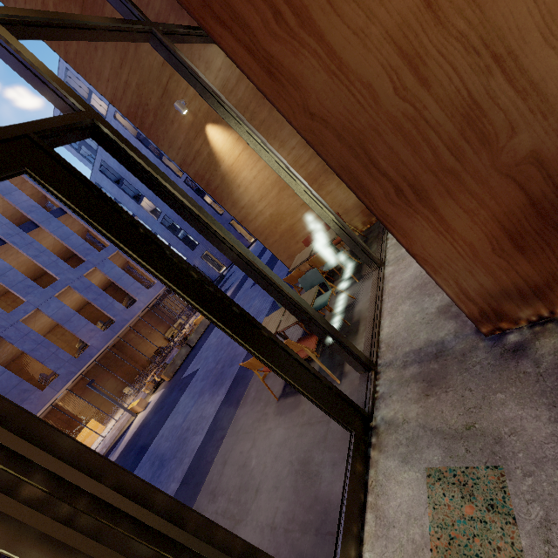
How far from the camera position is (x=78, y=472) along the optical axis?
4.03 ft

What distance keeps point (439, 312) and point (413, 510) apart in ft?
5.90

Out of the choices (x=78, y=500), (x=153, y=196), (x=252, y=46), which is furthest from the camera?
(x=153, y=196)

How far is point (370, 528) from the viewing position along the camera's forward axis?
6.66 feet

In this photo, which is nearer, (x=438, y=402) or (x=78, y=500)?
(x=78, y=500)

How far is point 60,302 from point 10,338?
9.16 ft

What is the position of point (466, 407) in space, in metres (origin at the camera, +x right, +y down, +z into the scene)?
(1.42, 0.97, 2.10)

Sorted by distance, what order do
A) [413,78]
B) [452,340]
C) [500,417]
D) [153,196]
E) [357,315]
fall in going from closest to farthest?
[413,78]
[500,417]
[452,340]
[357,315]
[153,196]

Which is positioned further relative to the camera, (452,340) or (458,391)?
(452,340)

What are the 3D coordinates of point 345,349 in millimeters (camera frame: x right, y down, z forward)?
(709, 746, 2967)

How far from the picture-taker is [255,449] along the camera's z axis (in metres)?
3.80

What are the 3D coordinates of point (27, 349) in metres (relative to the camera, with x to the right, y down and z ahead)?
(-12.95, 3.61, 14.36)

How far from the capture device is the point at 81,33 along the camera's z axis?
2797 millimetres

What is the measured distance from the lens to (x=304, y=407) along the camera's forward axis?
3.60 metres

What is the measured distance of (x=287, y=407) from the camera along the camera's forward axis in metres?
3.90

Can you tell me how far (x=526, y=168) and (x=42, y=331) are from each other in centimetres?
2558

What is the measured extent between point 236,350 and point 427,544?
7627 millimetres

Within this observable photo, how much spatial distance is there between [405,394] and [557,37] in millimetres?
2544

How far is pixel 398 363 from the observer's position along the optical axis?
2922 millimetres

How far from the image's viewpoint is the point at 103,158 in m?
33.6

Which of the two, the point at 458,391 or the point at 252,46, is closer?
the point at 252,46

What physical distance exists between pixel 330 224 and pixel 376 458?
3.08 meters

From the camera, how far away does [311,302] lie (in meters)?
3.74
